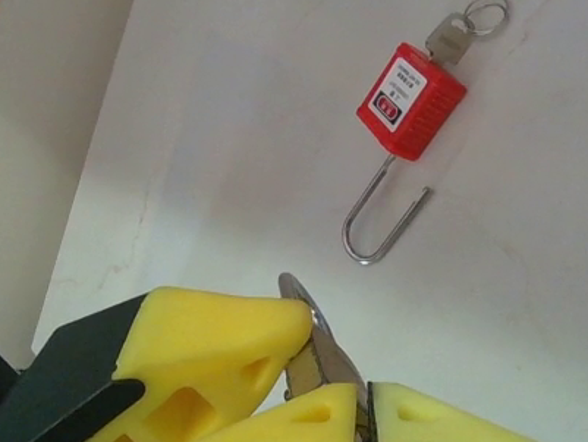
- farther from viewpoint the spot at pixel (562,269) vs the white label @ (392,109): white label @ (392,109)
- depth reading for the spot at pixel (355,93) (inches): 13.2
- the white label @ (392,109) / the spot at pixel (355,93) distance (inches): 2.4
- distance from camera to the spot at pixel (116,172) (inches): 24.0
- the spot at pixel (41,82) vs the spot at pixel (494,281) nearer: spot at pixel (494,281)
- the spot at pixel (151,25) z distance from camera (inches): 24.5
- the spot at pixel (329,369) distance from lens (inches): 4.3
